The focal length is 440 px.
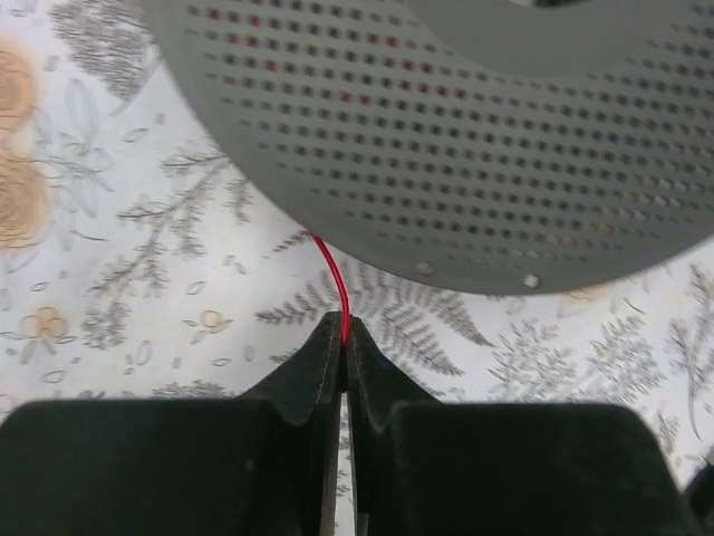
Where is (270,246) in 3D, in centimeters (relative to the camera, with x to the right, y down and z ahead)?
(-3.1, -1.0, 17.6)

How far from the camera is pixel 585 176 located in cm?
11.1

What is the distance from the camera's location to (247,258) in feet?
0.580

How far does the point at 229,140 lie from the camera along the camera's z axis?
0.105 m

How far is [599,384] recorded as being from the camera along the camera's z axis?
7.85 inches

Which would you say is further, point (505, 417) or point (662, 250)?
point (662, 250)

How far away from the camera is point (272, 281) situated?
0.588 ft

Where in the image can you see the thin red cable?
[345, 305]

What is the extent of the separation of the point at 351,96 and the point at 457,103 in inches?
1.01

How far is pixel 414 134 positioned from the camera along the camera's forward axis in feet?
0.347

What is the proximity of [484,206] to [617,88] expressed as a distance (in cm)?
4.4

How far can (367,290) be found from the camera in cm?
18.3

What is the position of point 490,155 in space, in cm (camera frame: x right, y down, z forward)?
(3.6, -2.9, 10.9)

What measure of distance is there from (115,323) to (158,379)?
29mm

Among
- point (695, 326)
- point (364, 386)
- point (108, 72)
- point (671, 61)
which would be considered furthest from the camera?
point (695, 326)

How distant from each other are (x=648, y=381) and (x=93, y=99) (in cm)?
26.4

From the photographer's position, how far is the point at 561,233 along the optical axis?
0.113 meters

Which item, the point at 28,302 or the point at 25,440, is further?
the point at 28,302
